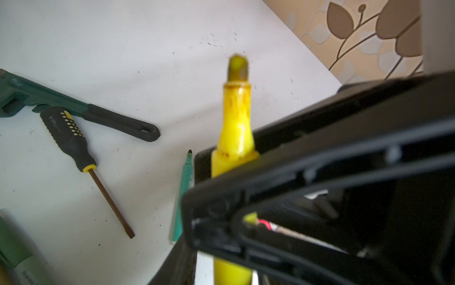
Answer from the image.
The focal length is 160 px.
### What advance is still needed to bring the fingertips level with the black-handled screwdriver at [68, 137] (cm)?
12.0

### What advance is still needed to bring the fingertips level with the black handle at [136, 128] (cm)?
16.0

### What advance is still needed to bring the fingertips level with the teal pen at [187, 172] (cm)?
12.6

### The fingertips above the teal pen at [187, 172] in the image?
Nope.

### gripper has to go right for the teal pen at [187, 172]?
Nope.

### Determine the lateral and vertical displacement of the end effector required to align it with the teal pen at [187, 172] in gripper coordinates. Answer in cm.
left by 5.5; down by 5.2

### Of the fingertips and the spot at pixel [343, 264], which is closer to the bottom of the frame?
The spot at pixel [343, 264].

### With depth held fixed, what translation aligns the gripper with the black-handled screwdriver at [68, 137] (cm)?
left by 19.5; up by 0.5

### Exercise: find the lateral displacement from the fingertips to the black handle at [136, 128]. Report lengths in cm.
left by 13.2

